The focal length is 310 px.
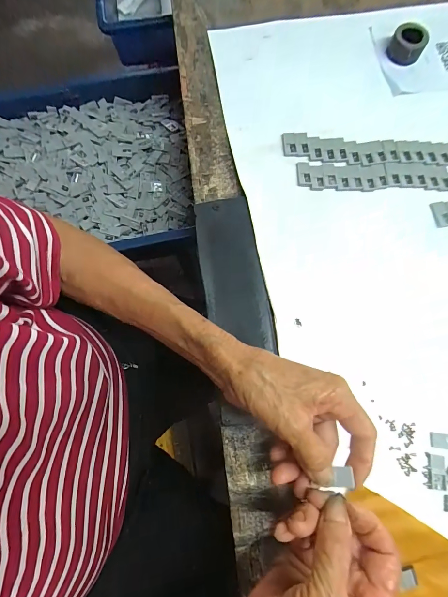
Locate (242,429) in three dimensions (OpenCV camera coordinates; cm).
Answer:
(1.7, 11.8, 26.6)

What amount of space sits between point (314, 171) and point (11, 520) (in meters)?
0.38

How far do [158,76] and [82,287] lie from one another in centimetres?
44.1

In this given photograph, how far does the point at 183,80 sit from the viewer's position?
0.38m

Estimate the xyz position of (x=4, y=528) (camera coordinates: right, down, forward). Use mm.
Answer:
(-131, 138, 178)

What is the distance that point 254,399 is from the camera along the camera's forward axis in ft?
0.61

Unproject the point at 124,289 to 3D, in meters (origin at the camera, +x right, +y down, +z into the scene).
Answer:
(-0.077, -0.006, 0.240)

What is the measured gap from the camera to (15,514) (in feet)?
0.61

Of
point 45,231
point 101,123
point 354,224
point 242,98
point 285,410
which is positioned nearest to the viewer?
point 285,410

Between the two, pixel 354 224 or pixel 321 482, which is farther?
pixel 354 224

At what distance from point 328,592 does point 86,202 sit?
1.626ft

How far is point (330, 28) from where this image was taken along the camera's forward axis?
388mm

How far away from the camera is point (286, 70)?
0.37m

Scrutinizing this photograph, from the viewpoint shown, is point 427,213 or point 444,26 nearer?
point 427,213

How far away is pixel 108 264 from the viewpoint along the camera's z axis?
253mm

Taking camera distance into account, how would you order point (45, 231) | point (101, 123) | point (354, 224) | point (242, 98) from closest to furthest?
point (45, 231) < point (354, 224) < point (242, 98) < point (101, 123)

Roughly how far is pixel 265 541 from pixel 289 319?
0.19 m

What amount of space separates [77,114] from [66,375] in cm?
47.6

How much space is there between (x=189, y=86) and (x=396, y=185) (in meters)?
0.26

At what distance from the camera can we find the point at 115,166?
1.547ft

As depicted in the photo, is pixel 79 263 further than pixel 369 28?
No

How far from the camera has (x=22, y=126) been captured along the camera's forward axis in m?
0.53

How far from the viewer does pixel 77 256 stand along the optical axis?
0.26m
